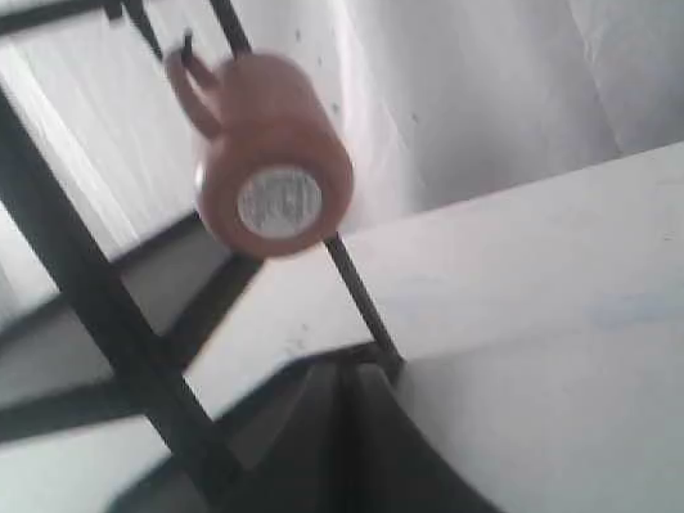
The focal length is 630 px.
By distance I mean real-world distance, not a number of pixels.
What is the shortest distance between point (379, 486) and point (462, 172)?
31.39 inches

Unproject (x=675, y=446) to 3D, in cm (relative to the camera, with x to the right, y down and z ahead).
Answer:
(17.8, 10.1, 34.5)

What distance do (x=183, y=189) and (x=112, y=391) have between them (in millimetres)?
780

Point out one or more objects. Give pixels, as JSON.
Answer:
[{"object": "thin black metal hook", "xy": [188, 50]}]

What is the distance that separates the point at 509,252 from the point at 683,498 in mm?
326

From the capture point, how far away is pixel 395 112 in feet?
2.75

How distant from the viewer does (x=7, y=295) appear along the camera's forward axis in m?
1.16

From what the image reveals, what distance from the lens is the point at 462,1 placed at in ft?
2.44

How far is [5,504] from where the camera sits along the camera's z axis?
61.1 cm

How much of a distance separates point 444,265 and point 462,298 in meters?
0.08

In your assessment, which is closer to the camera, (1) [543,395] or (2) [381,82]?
(1) [543,395]

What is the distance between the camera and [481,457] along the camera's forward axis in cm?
39.0

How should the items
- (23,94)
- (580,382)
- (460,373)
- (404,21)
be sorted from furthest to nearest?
1. (23,94)
2. (404,21)
3. (460,373)
4. (580,382)

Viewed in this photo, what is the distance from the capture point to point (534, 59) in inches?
29.58

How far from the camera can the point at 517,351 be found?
47.2cm

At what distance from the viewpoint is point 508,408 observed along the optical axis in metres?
0.42

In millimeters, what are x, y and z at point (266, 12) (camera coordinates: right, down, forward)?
(-100, -325, 839)

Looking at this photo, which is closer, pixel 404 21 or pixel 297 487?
pixel 297 487
